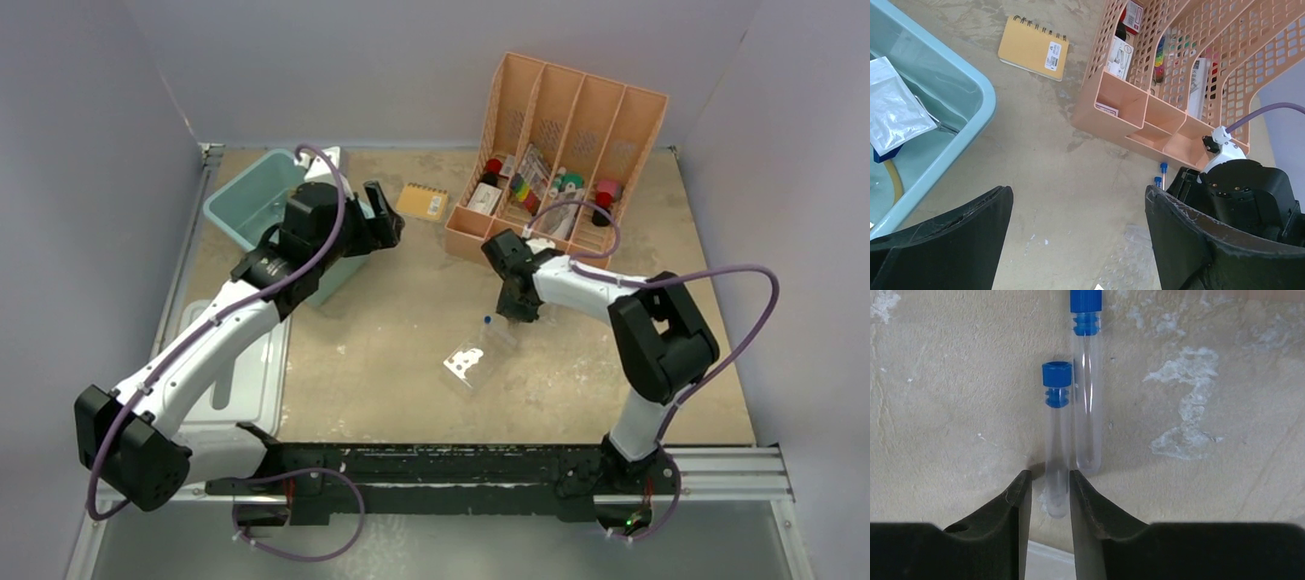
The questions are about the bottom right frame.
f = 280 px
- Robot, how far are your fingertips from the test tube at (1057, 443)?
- It's 0.7 inches.
